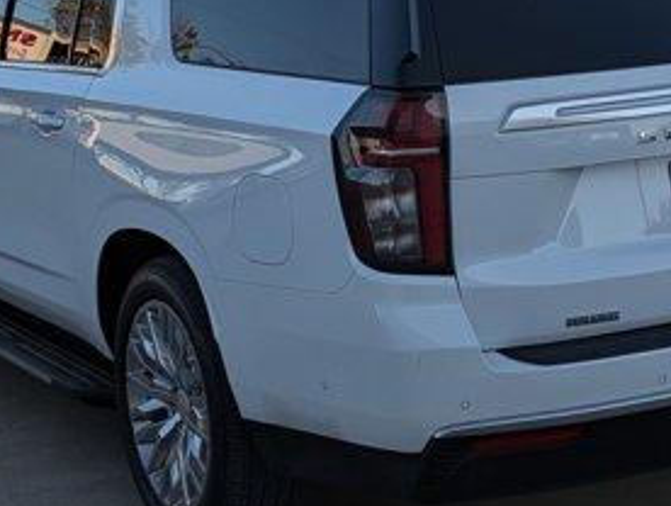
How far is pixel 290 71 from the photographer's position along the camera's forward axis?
3.92m

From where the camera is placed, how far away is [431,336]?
3.55 m

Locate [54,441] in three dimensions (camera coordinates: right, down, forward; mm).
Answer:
(-972, 650, 5579)

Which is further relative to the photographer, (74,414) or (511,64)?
(74,414)

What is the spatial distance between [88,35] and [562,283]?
6.32 feet

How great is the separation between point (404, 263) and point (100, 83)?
4.88ft

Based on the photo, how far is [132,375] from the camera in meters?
4.69

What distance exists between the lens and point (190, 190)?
4130mm

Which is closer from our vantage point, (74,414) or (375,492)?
(375,492)

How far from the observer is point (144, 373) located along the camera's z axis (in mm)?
4624

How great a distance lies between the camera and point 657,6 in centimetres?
385

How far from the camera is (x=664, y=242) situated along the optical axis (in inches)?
146

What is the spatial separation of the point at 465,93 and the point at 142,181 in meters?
1.17

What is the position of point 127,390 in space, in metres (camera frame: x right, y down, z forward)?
(-0.61, 0.40, 4.73)

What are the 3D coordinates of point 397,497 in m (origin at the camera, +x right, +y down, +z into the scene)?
(0.14, 0.57, 3.74)

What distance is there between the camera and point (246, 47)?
13.6ft

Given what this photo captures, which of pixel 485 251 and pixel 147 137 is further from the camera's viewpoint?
pixel 147 137

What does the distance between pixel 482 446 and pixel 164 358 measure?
1183mm

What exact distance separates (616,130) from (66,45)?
6.78 feet

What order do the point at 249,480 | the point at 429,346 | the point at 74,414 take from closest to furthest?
the point at 429,346, the point at 249,480, the point at 74,414

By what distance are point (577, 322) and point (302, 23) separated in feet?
3.35

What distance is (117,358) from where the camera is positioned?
4725 millimetres

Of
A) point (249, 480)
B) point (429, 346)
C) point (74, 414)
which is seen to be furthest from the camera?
point (74, 414)
